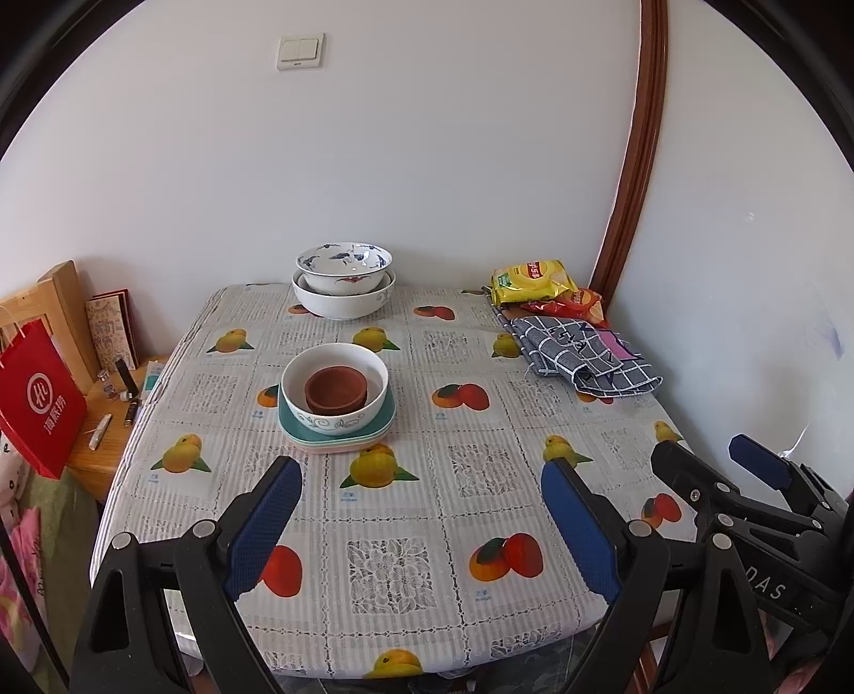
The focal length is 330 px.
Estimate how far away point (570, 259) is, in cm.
76.9
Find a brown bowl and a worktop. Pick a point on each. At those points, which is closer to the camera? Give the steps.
Brown bowl: pixel (335, 391), depth ≈ 36.1 cm
Worktop: pixel (405, 539), depth ≈ 29.4 cm
Comparison: 29.4 < 36.1
Closer to the camera: worktop
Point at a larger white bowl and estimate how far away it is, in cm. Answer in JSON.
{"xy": [342, 303], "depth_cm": 52.1}
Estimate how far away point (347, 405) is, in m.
0.336
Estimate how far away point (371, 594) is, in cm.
24.6
